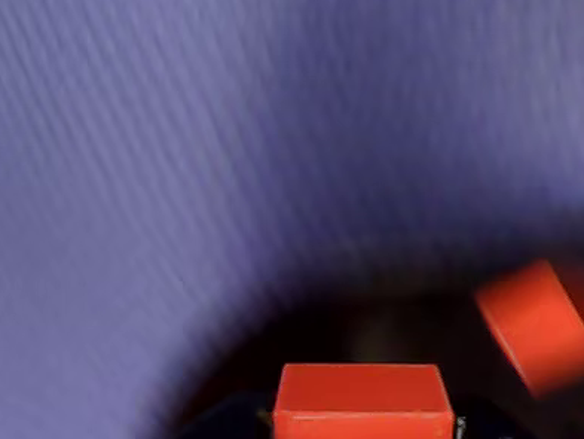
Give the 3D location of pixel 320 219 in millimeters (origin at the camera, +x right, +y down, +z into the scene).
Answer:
(7, 0, 211)

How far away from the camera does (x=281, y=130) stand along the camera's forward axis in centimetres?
20.8

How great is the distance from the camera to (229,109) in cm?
20.9

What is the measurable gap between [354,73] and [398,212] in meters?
0.037

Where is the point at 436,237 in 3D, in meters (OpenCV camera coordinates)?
(0.036, 0.004, 0.204)

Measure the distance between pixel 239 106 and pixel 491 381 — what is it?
0.315 ft

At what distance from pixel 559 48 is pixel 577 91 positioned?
0.44 inches

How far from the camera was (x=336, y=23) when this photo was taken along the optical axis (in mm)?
199

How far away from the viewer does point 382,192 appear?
0.677 ft

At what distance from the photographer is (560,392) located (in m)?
0.196

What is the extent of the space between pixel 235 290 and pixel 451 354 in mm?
60

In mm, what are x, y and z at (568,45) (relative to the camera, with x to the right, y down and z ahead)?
(65, -42, 181)

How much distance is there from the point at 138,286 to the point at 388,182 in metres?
0.077

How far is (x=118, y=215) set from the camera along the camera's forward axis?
22.5 cm

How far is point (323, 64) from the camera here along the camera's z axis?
20.2cm

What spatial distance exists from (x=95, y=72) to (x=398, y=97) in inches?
3.30

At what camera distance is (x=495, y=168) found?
0.196 metres

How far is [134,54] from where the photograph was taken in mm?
213
